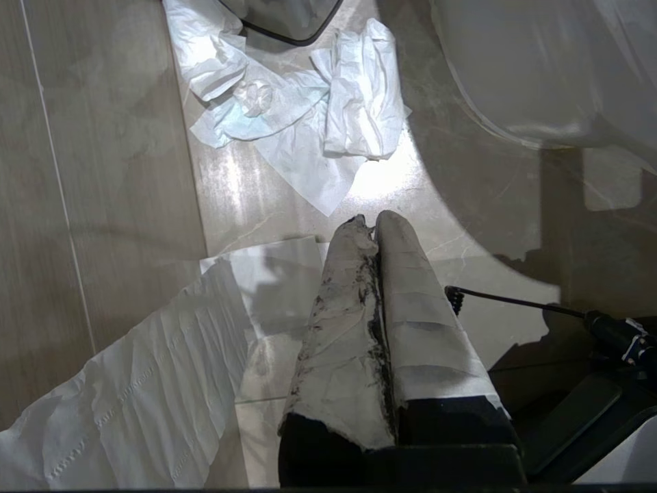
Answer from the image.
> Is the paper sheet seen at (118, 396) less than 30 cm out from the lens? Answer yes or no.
yes
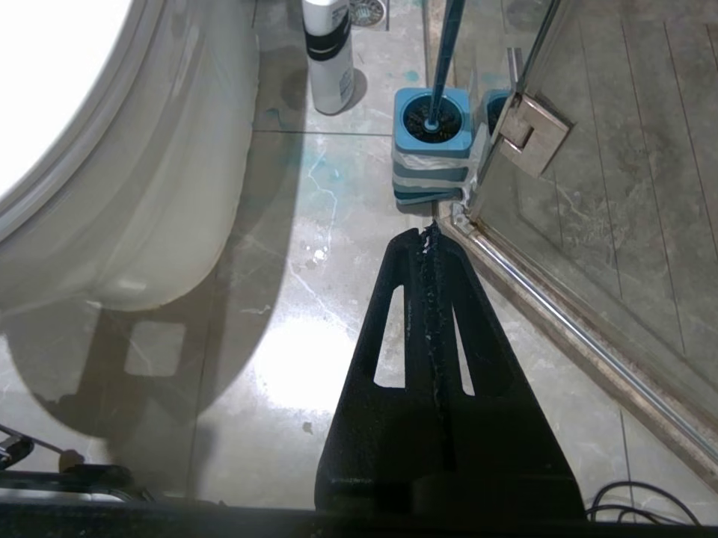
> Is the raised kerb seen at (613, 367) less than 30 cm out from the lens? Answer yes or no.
no
